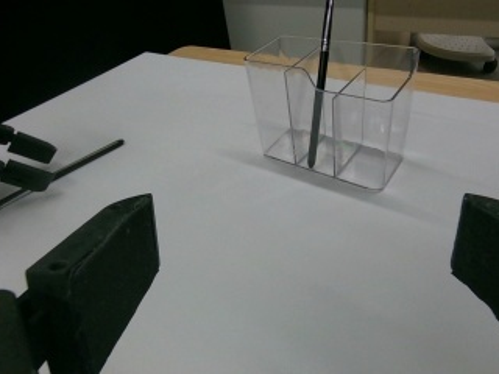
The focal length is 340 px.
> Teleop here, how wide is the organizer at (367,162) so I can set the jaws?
about 13.3cm
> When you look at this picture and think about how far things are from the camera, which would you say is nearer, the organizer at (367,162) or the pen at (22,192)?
the organizer
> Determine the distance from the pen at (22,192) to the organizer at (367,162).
about 34.7cm
